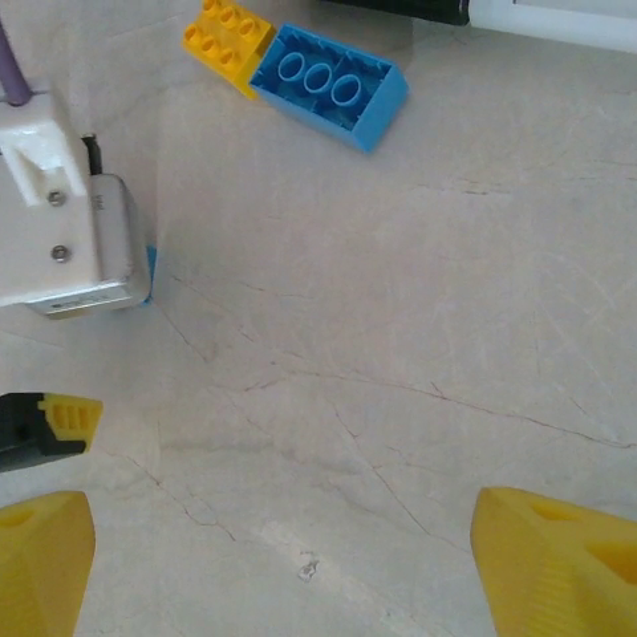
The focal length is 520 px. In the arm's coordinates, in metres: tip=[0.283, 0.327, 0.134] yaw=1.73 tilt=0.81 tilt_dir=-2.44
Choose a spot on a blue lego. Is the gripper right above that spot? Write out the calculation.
Blue lego: at (329, 84)
Going straight down, the gripper lands at: (435, 470)
Offset right in the picture ~ -0.025 m
Offset up in the picture ~ 0.158 m
Picture right, in the arm's axes = (cos(yaw), sin(yaw)) = (cos(1.73), sin(1.73)) = (-0.159, 0.987)
Picture up, in the arm's axes = (-sin(yaw), cos(yaw)) = (-0.987, -0.159)
Move = offset right * picture right + offset up * picture up = -0.025 * (-0.159, 0.987) + 0.158 * (-0.987, -0.159) = (-0.152, -0.050) m
New position = tip + move = (0.283, 0.327) + (-0.152, -0.050) = (0.131, 0.277) m
Distance to move = sqrt((-0.152)**2 + (-0.050)**2) = 0.160 m
Lined up (within 0.02 m)? 0.160 >= 0.02, so no
